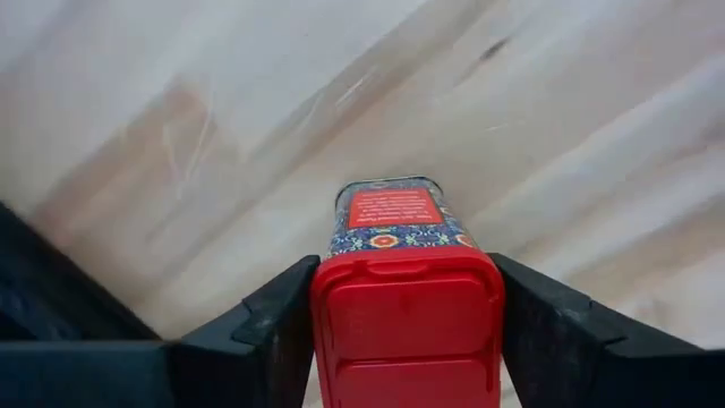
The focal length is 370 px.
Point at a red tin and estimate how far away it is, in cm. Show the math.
Location: (406, 312)
Edges: (310, 292), (503, 292)
Span in the image = 503 - 310 = 193 px
Real span ≈ 4.3 cm
Depth = focal length · real span / span in the image = 370 · 4.3 / 193 = 8.2 cm
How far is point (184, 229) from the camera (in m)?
0.18
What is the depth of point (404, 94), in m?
0.16
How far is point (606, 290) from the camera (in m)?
0.19
